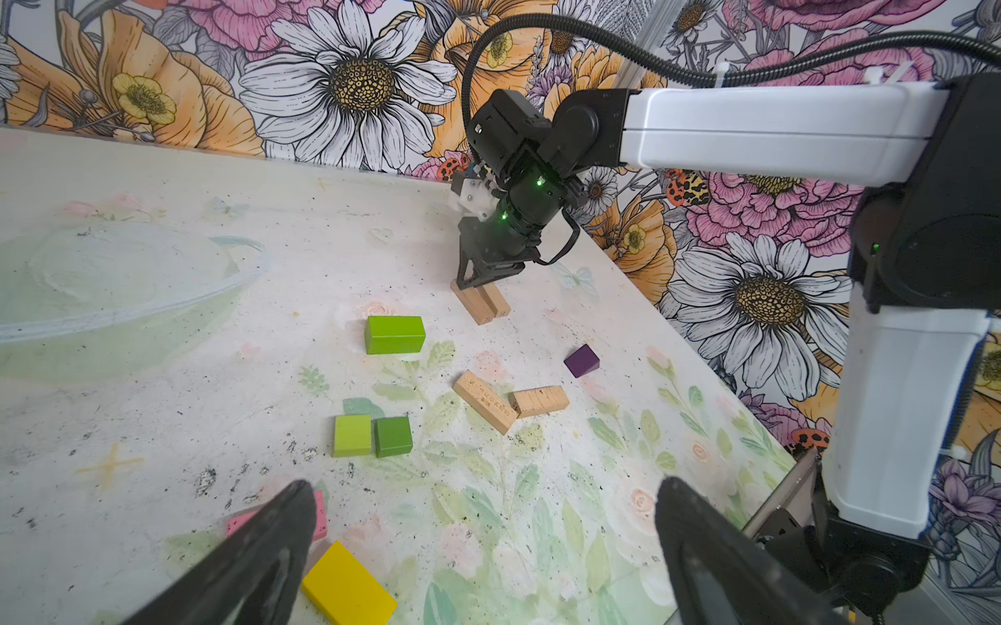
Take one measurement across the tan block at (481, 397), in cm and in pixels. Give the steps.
Actual span ~ 7.4 cm
Edge pixels: (459, 378), (512, 425)
Span in pixels = sqrt((512 - 459)**2 + (425 - 378)**2) = 71 px
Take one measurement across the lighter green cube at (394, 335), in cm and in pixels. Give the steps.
Actual span ~ 6.4 cm
Edge pixels: (365, 335), (425, 335)
Span in pixels = 425 - 365 = 60 px
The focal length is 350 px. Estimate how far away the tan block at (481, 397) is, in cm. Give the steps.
Distance = focal length * actual span / span in pixels = 350 * 7.4 / 71 = 36.5 cm
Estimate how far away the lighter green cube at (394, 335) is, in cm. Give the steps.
Distance = focal length * actual span / span in pixels = 350 * 6.4 / 60 = 37.3 cm
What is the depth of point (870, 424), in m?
0.288
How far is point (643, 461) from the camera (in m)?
0.436
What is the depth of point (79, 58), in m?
0.423
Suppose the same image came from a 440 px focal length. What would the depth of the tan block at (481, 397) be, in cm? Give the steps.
Distance = focal length * actual span / span in pixels = 440 * 7.4 / 71 = 45.9 cm
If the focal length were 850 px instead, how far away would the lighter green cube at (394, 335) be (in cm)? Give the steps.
Distance = focal length * actual span / span in pixels = 850 * 6.4 / 60 = 90.7 cm
